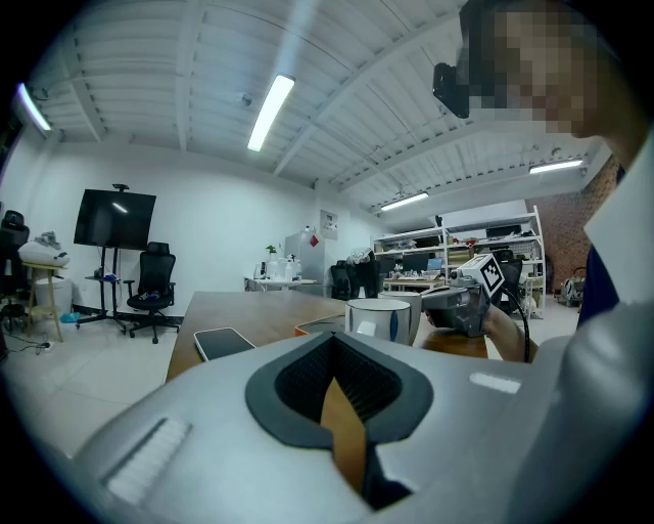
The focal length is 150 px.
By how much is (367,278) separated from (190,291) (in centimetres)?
266.5

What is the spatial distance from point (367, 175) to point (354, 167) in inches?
12.77

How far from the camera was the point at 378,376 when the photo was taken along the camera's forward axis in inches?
2.82

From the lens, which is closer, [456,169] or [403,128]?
[403,128]

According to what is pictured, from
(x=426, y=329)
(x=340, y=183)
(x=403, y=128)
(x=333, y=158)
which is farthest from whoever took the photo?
(x=340, y=183)

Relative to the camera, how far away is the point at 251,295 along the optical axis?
75.2 cm

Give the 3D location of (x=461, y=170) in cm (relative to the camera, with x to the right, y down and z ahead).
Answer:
(277.0, -185.4, 235.2)

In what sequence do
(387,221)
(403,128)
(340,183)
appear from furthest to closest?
1. (387,221)
2. (340,183)
3. (403,128)

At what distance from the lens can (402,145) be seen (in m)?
2.110

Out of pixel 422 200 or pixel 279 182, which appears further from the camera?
pixel 422 200

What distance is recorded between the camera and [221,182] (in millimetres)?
2183

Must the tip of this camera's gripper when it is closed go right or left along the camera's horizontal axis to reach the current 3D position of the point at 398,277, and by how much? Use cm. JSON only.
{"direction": "right", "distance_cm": 111.1}

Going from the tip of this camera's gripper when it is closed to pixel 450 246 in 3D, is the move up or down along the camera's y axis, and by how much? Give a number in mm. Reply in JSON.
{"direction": "up", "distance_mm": 268}

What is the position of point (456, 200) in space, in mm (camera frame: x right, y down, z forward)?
(3280, -1521, 3150)

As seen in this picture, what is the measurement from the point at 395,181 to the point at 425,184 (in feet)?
2.639

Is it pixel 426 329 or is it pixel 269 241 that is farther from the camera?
pixel 269 241

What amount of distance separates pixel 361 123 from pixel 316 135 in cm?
72.5

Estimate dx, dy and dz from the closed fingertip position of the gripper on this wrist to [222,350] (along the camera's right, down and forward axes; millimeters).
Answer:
(-162, 80, 70)

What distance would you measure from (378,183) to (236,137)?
3.003 metres

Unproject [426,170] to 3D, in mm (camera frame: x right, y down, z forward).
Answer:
(2027, -1836, 2612)

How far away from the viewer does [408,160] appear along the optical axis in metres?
2.180

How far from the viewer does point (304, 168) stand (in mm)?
2907

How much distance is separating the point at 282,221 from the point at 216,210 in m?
1.195

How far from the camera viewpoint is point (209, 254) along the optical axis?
2063 mm

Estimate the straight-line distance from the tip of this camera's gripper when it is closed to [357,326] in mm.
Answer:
46

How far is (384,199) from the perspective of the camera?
13.152 feet

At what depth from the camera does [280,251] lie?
2.805 meters
